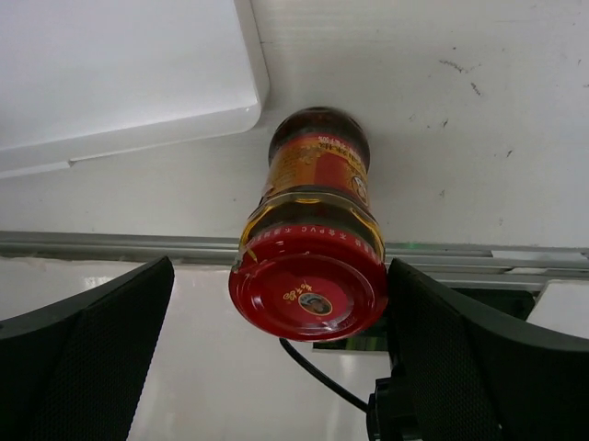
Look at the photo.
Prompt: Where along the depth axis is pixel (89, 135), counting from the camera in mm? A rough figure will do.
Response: 257 mm

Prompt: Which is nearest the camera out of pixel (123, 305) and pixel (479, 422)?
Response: pixel (479, 422)

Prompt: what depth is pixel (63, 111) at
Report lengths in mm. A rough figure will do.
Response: 247 mm

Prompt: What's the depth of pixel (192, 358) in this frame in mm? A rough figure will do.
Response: 444 mm

